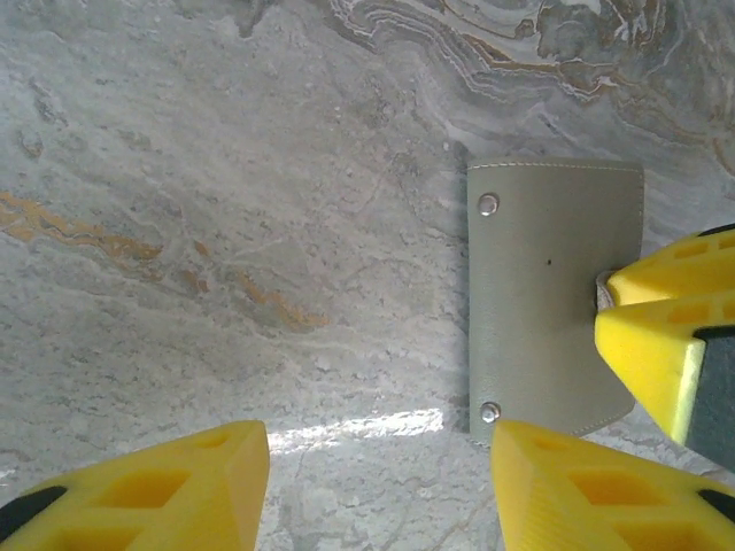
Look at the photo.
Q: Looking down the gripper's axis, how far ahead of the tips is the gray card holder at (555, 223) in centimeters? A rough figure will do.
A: 8
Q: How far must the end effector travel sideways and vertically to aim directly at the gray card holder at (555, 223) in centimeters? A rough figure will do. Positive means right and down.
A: +6, -2
